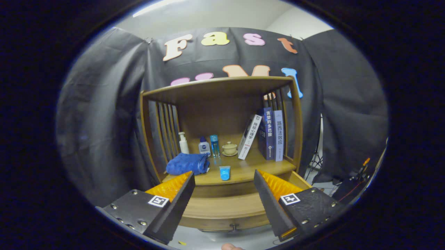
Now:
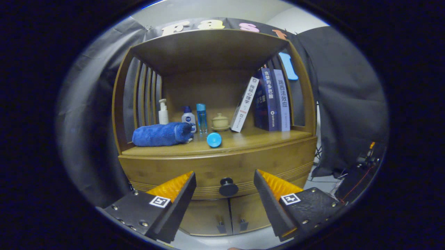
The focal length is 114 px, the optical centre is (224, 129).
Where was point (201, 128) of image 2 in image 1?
[215, 153]
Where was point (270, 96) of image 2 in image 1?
[269, 134]
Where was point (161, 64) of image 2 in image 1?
[174, 98]
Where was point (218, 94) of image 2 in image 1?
[228, 122]
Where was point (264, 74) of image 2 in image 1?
[265, 114]
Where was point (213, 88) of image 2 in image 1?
[223, 116]
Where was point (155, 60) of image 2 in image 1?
[168, 98]
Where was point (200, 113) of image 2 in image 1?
[213, 143]
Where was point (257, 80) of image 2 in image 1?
[260, 118]
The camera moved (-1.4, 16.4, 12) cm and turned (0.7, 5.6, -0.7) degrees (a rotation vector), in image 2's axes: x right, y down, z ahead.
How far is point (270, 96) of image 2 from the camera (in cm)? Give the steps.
Same point in image 1: (269, 134)
Lens distortion: too large to triangulate
Depth by eye ~ 35.9 cm
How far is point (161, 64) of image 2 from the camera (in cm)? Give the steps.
Same point in image 1: (174, 98)
Lens distortion: too large to triangulate
Depth by eye ~ 35.8 cm
